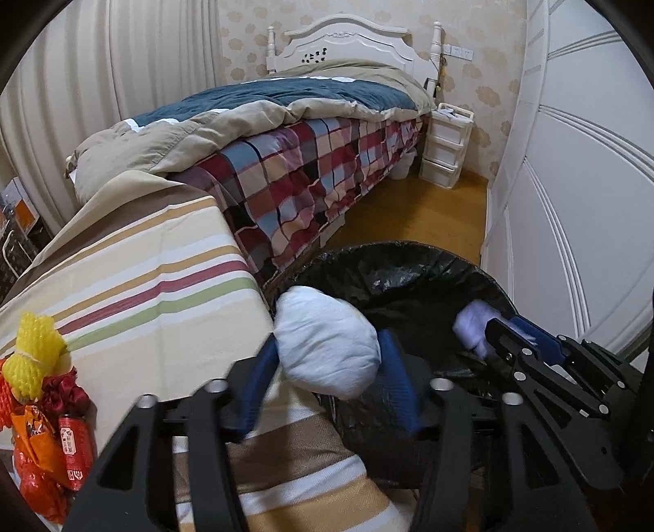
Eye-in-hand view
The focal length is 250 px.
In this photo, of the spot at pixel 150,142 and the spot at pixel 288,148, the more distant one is the spot at pixel 288,148.
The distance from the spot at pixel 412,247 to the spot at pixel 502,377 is 7.6 in.
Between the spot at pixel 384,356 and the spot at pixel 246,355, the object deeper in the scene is the spot at pixel 246,355.
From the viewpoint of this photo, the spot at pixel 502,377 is 8.4 in away.
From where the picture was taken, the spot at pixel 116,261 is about 7.1 in away.
